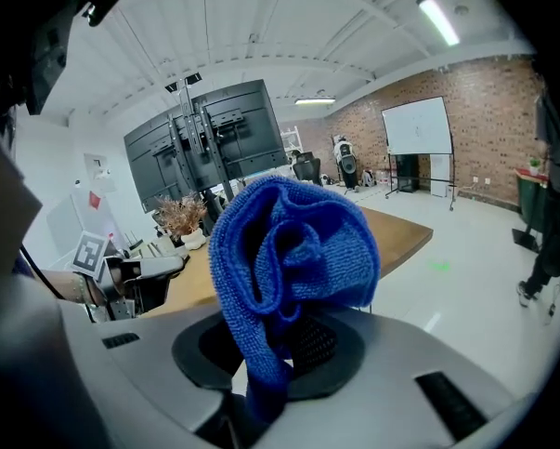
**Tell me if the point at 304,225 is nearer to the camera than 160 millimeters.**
Yes

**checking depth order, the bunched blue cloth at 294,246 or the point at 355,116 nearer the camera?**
The closer one is the bunched blue cloth at 294,246.

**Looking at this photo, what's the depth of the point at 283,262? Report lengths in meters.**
Its depth is about 0.072 meters.

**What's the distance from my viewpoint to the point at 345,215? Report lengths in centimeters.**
6.9 centimeters, roughly.

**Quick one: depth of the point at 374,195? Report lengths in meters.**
Maybe 2.676 meters.

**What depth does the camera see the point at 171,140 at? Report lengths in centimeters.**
Its depth is about 68.5 centimeters.

